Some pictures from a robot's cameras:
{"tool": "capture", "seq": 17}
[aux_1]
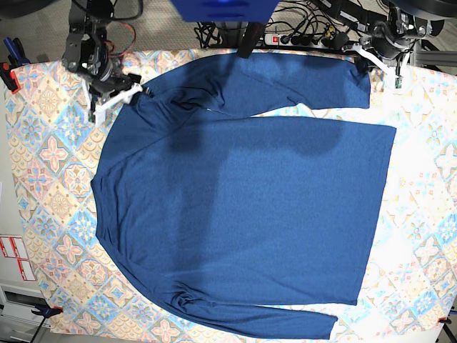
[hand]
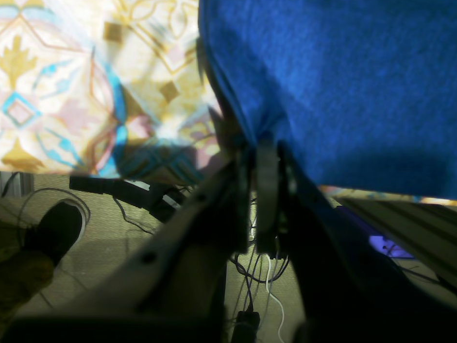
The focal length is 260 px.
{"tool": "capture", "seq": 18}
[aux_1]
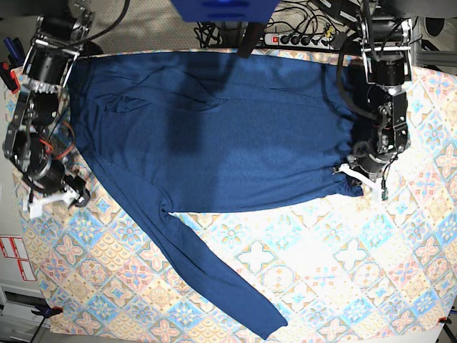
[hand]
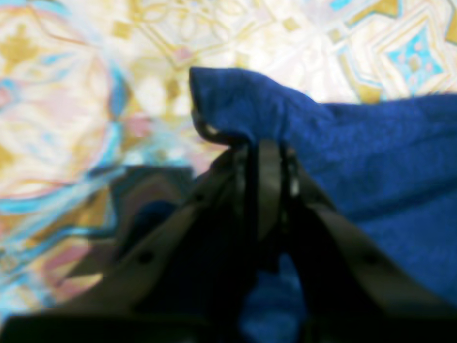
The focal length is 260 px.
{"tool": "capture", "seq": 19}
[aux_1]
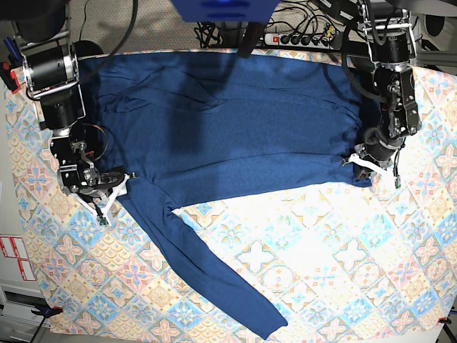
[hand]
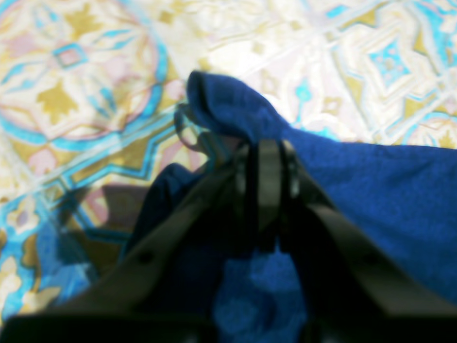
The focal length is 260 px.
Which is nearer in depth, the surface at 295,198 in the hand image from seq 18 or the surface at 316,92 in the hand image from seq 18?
the surface at 295,198 in the hand image from seq 18
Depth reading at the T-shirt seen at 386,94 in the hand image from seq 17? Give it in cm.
13.5 cm
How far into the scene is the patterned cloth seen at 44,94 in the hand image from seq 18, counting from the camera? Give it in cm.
12.0 cm
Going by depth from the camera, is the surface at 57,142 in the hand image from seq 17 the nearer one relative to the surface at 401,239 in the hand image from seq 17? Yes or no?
yes
